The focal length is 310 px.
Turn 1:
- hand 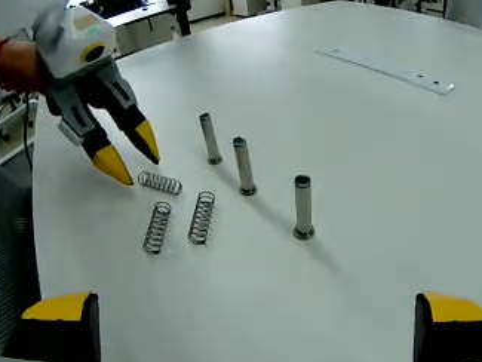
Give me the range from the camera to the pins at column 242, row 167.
~28cm.
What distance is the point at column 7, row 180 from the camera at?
~34cm.
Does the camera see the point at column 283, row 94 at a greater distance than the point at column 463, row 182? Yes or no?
Yes.
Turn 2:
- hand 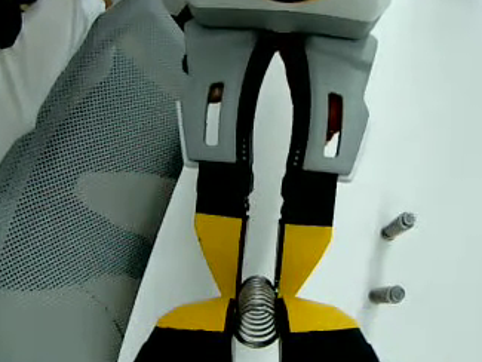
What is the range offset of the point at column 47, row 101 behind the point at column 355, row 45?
~12cm.
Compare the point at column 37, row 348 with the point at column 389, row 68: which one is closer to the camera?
The point at column 37, row 348.
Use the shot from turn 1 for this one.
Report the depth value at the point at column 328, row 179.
~30cm.
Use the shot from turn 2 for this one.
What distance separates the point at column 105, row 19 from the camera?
~26cm.
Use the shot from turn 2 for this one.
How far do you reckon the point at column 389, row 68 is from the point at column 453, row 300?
~30cm.
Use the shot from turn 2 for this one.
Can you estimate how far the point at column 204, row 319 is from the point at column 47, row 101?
~25cm.
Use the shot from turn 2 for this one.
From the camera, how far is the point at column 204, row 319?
~9cm.
